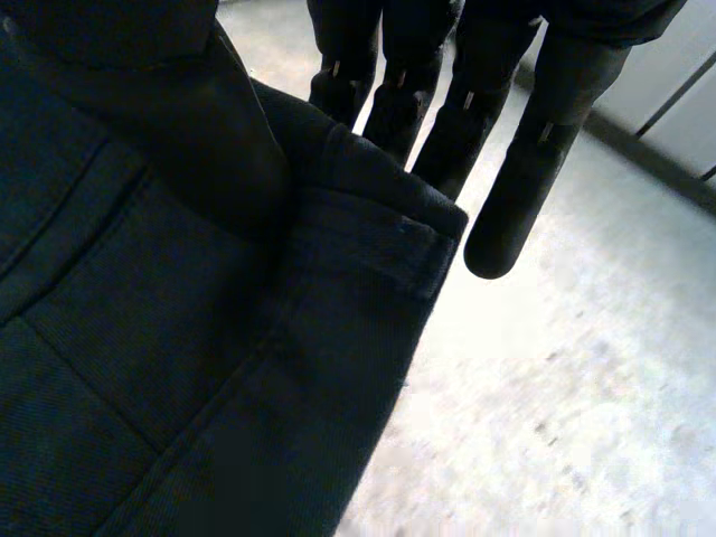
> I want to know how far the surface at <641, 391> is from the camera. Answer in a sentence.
The camera is separated from the surface at <641, 391> by 72.3 cm.
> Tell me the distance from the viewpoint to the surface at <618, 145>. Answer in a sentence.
The distance between the camera and the surface at <618, 145> comes out to 120.7 cm.
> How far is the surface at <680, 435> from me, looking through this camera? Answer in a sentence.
In camera coordinates, the surface at <680, 435> has a depth of 69.1 cm.
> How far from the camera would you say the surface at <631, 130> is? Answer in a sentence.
From the lens, the surface at <631, 130> is about 118.9 cm away.
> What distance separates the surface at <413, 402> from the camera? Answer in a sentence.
Relative to the camera, the surface at <413, 402> sits at a depth of 58.5 cm.
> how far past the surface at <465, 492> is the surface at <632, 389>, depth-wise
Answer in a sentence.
Along the optical axis, the surface at <632, 389> is offset behind the surface at <465, 492> by 18.4 cm.
